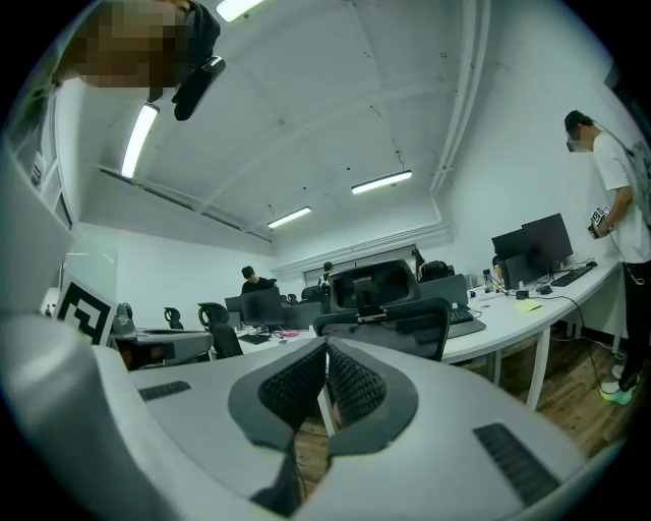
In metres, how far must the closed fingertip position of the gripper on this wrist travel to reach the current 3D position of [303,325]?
1.43

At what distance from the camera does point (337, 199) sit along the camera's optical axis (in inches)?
160.63

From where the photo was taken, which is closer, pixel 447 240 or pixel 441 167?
pixel 441 167

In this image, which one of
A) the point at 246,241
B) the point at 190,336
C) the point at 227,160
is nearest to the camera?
the point at 190,336

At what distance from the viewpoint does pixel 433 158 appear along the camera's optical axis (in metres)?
2.75

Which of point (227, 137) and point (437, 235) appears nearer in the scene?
point (227, 137)

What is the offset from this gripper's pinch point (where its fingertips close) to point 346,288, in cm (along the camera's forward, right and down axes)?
(46.2, 8.0, 5.3)

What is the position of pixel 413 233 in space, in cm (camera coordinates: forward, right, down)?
(362.5, 222.1, -68.5)

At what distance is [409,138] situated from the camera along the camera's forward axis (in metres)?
2.34

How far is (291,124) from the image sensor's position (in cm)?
189.1

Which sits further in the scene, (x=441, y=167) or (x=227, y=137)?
(x=441, y=167)

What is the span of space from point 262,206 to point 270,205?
0.19m

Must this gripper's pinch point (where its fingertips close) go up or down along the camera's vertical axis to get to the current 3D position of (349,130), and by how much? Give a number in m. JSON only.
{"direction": "up", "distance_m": 2.268}

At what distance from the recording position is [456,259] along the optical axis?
3344 mm

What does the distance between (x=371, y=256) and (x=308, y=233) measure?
209.0 centimetres

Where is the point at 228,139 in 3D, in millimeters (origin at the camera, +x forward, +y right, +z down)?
(1859, -1597, -1950)

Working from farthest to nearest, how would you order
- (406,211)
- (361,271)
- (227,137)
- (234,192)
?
(406,211)
(234,192)
(227,137)
(361,271)

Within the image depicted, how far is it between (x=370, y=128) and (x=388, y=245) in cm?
272.8

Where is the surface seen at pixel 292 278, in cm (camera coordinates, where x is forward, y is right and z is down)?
(521.1, -119.3, 62.7)

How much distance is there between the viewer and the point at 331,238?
14.965ft

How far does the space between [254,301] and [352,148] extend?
3.05m

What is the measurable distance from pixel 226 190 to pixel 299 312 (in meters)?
3.23

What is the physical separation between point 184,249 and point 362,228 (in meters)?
4.45

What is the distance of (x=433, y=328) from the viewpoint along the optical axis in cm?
43.7

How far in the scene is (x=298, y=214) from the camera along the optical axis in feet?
11.16

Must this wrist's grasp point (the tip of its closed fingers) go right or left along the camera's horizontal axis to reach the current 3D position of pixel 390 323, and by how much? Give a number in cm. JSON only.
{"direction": "right", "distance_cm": 21.5}

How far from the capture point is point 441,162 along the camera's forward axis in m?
2.27
